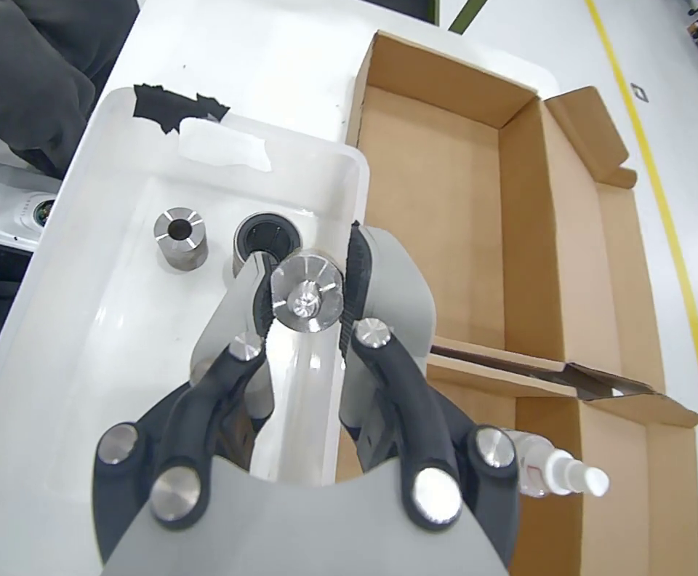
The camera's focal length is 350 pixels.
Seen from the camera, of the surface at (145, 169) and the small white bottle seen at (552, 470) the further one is the surface at (145, 169).
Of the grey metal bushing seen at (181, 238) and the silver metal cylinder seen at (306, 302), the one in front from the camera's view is the silver metal cylinder.
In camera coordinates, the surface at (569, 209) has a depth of 39.7 centimeters.
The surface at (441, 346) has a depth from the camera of 28.4 centimeters.
